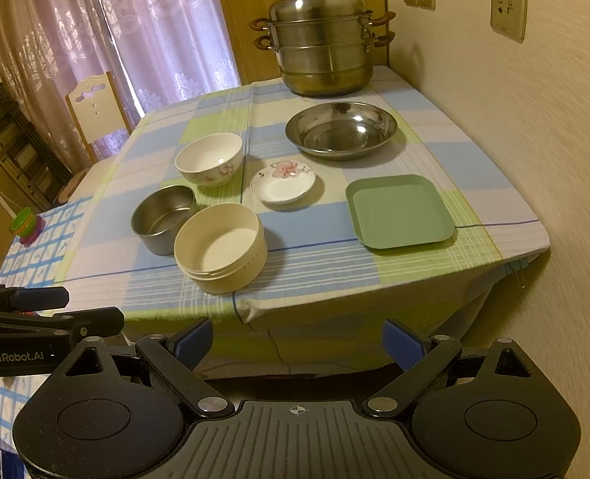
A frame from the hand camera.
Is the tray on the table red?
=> No, it's green.
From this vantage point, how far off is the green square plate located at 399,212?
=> 39.7 cm
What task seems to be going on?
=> A robot or gripper seems about to sort or arrange the dishes on a table.
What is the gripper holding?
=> Nothing, it's empty.
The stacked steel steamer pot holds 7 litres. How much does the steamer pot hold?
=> The steamer pot holds 7 litres.
